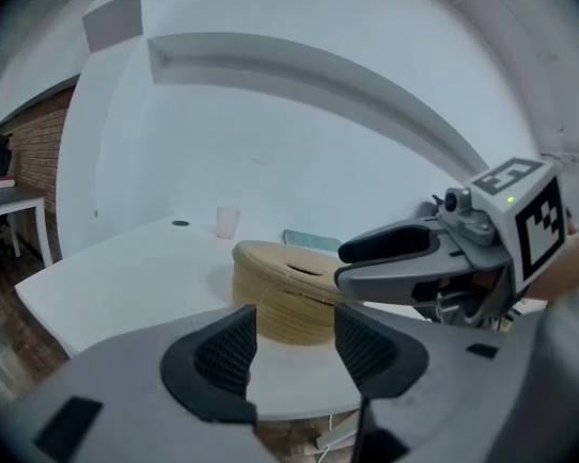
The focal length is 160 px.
From the camera, the surface at [317, 236] is more distant than the surface at [236, 177] by 9.3 cm.
From the camera, the surface at [214, 305] is more distant than the surface at [303, 283] by 5.7 cm.
From the camera, the surface at [234, 149] is more distant than the box located at [288, 302] by 37.6 cm.
The depth of the surface at [206, 156] is 56.4 cm.
The real-world distance between the surface at [234, 149] and the box located at [288, 302] is approximately 59.4 cm.
The distance from the camera to the surface at [228, 110] is 51.9 cm.
The 3D distance between the surface at [228, 110] and the surface at [303, 283] comes to 68.5 cm.
Taking depth into account, the surface at [206, 156] and the surface at [236, 177] are 15.2 cm apart.
